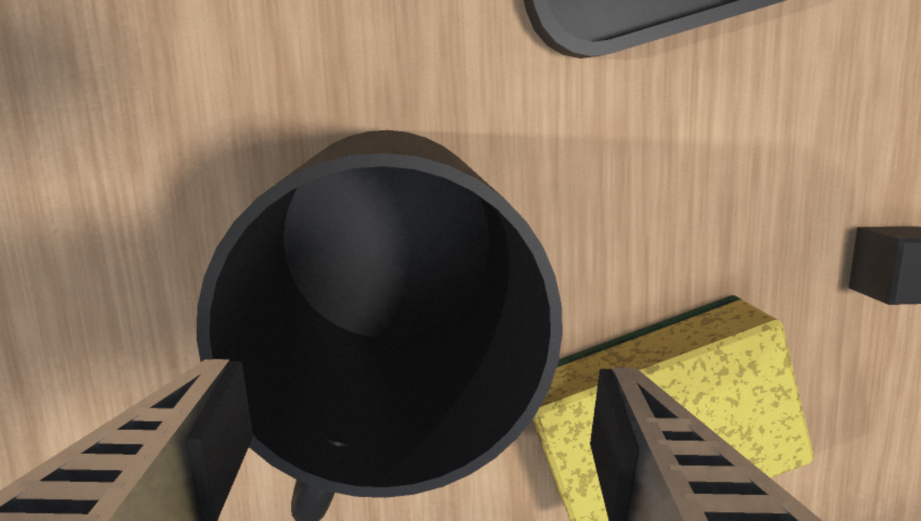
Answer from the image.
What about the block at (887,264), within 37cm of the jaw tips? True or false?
True.
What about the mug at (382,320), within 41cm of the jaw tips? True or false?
True.
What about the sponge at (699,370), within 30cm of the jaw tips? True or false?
True.
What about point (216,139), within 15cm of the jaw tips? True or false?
False.
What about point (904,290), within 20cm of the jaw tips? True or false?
False.
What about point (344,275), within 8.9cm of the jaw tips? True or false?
False.
